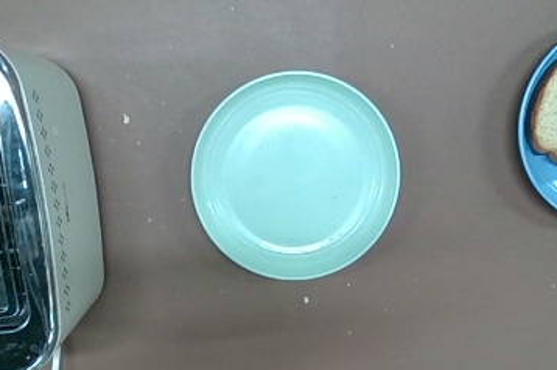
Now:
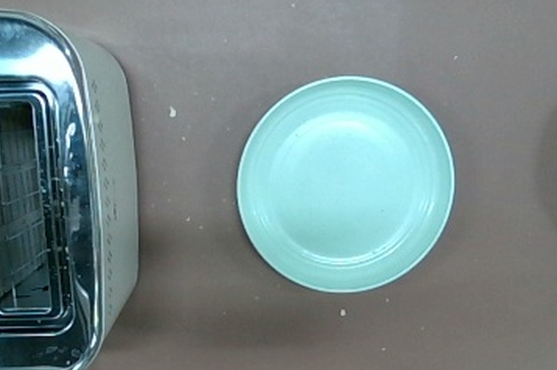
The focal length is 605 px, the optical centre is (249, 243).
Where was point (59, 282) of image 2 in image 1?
[13, 281]
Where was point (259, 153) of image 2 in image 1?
[210, 151]
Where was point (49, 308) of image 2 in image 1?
[5, 307]
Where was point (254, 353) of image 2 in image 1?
[224, 345]
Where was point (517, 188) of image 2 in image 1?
[464, 167]
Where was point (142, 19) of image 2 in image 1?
[90, 33]
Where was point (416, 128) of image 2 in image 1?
[358, 116]
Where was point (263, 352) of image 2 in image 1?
[233, 343]
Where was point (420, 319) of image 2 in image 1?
[382, 301]
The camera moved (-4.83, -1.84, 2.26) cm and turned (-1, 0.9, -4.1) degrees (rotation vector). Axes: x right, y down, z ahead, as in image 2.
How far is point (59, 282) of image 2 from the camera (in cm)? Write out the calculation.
Match in image 1: (13, 281)
Lens distortion: small
Without the rotation = (13, 281) rotated by (1, -0.9, 4.1) degrees = (0, 253)
Disparity in x = 0 - 59 = -59 px
Pixels from centre = 0 - 249 = -249 px
Depth = (focal length * move right - pixels from centre * move ahead) / disparity = (605 * (-4.83) - (-249) * 2.26) / (-59) = (-2922.15 - (-562.74)) / (-59) = -2359.41 / (-59) = 40.0 cm
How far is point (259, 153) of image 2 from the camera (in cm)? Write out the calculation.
Match in image 1: (210, 151)
Lens distortion: small
Without the rotation = (210, 151) rotated by (1, -0.9, 4.1) degrees = (207, 137)
Disparity in x = 207 - 259 = -52 px
Pixels from centre = 207 - 249 = -42 px
Depth = (focal length * move right - pixels from centre * move ahead) / disparity = (605 * (-4.83) - (-42) * 2.26) / (-52) = (-2922.15 - (-94.92)) / (-52) = -2827.23 / (-52) = 54.4 cm
